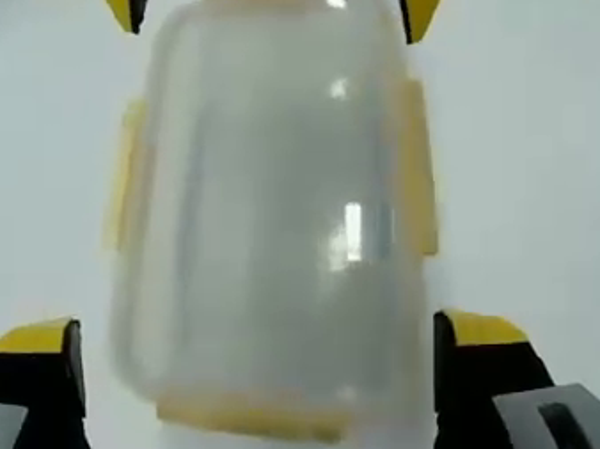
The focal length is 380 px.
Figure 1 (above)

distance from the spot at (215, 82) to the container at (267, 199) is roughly 0.08 m
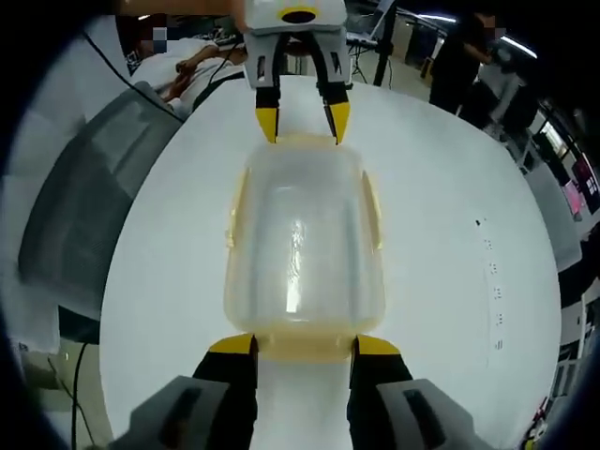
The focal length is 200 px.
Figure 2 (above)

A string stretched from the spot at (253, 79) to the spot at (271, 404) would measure 0.31 m.
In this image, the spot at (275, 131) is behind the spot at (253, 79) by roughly 0.04 m.
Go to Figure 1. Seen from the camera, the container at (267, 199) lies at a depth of 0.20 m.
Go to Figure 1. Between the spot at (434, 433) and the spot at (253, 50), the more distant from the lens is the spot at (253, 50).
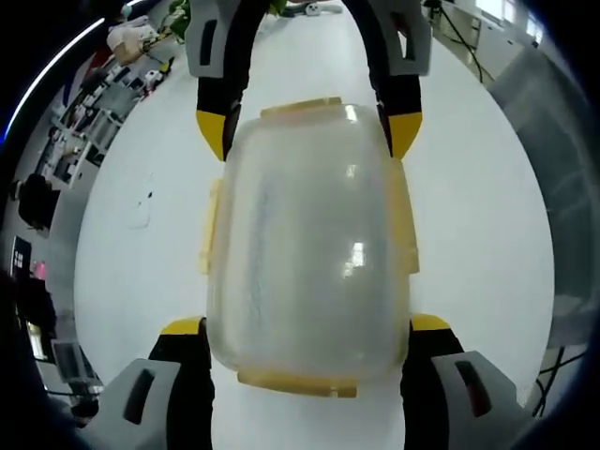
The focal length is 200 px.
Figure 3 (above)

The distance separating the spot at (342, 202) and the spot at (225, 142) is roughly 0.09 m.
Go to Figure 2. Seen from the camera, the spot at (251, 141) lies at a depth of 0.29 m.
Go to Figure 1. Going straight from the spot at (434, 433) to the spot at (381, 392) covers 0.04 m.
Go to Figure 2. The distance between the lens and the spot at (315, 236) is 0.21 m.
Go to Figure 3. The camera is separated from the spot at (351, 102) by 0.21 m.
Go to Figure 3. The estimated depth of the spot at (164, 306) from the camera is 0.19 m.
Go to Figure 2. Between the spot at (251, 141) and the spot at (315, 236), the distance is 0.20 m.
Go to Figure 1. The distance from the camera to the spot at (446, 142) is 0.19 m.
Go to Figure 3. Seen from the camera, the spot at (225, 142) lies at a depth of 0.12 m.
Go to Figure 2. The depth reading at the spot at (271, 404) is 0.14 m.
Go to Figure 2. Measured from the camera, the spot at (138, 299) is 0.18 m away.
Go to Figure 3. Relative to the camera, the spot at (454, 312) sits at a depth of 0.12 m.
